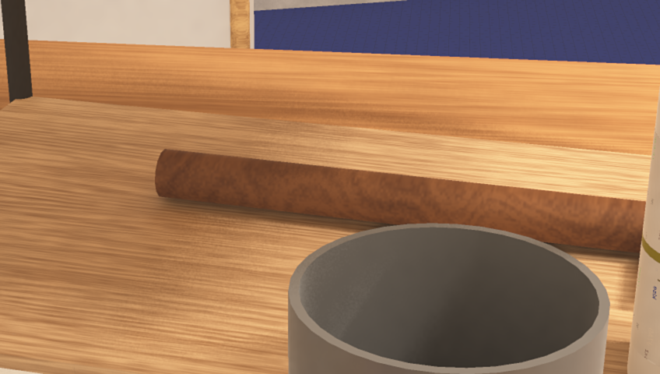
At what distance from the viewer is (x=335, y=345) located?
350 millimetres

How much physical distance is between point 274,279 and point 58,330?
100mm

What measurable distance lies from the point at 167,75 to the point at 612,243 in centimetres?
37.2

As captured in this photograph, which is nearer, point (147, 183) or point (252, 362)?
point (252, 362)

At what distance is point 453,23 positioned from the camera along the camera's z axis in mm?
4053

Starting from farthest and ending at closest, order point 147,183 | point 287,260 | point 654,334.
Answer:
point 147,183 > point 287,260 > point 654,334

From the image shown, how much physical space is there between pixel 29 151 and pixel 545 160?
286 mm

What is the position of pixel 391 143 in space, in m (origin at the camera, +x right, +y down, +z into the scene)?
(0.035, -0.025, 0.750)

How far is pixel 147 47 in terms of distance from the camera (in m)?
0.938

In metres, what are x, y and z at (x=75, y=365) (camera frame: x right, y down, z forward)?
(-0.101, 0.071, 0.525)

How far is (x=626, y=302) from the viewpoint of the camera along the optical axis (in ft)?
1.896

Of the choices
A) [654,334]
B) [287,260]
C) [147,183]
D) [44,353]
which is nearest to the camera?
[654,334]

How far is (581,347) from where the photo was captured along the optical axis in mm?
350

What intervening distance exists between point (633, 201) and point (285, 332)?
0.595ft

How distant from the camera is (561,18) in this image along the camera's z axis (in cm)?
412.3

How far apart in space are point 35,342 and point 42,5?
1267 millimetres

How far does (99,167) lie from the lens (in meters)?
0.713

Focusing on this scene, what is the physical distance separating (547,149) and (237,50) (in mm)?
277

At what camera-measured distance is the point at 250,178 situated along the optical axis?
0.649 m

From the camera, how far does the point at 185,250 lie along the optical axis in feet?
2.035

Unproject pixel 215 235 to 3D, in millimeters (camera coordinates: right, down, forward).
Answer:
(-55, 23, 635)

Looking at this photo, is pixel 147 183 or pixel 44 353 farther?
pixel 147 183
